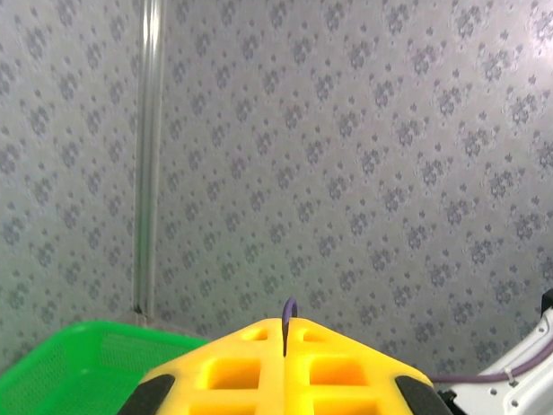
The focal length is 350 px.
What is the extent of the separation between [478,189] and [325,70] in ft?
1.193

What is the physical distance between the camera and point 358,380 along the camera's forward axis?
69 mm

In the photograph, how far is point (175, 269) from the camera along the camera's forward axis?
36.77 inches

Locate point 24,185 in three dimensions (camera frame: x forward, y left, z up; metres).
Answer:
(0.627, 0.451, 0.039)

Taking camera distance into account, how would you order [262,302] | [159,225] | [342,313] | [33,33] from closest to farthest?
1. [33,33]
2. [342,313]
3. [262,302]
4. [159,225]

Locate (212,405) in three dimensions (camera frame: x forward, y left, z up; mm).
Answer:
(58, 11, -33)

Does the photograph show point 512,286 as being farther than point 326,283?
No

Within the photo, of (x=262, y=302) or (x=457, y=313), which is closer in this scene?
(x=457, y=313)

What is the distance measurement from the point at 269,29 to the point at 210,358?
75.3 cm

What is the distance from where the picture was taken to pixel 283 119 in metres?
0.743

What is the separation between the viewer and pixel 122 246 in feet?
2.910

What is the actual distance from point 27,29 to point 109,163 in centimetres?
29.0

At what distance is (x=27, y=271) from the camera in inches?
26.24

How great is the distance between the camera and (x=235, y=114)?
2.563 feet

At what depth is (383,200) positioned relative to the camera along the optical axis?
0.700 meters

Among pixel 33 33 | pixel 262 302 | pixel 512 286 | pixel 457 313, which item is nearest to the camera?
pixel 33 33

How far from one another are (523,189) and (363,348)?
678 millimetres

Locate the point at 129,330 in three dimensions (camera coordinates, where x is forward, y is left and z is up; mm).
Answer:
(703, 294, -245)

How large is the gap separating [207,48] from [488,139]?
596 millimetres

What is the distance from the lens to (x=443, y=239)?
26.44 inches

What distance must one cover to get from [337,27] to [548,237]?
536 millimetres

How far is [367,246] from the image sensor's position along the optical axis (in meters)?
0.730

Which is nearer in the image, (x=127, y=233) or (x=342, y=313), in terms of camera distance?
(x=342, y=313)
